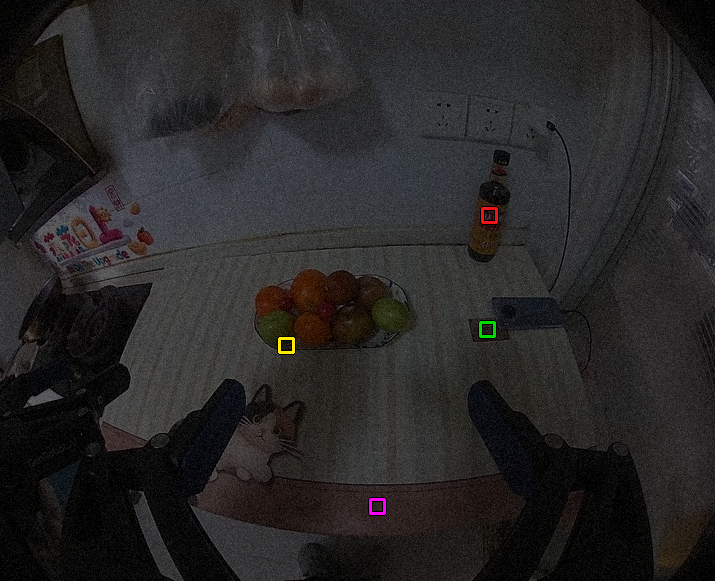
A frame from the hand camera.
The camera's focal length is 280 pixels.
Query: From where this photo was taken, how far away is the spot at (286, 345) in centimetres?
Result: 45.9
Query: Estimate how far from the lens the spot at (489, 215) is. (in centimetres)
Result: 46.4
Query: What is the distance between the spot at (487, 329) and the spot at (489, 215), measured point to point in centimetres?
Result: 21.7
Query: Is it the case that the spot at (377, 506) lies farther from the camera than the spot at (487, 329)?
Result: no
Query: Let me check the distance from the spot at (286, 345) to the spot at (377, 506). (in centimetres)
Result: 29.8
